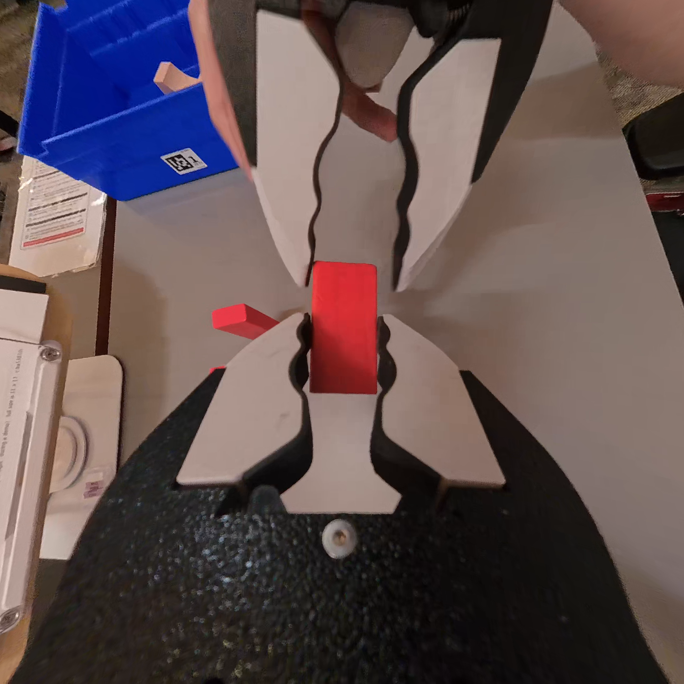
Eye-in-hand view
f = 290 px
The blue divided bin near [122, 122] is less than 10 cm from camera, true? no
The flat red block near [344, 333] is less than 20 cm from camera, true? yes
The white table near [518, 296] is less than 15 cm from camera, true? no
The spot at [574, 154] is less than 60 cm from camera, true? yes
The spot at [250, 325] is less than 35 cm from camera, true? yes
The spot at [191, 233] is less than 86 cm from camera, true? yes
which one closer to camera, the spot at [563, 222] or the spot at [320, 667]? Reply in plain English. The closer one is the spot at [320, 667].
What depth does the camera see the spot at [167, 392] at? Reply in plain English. The depth is 33.2 cm.
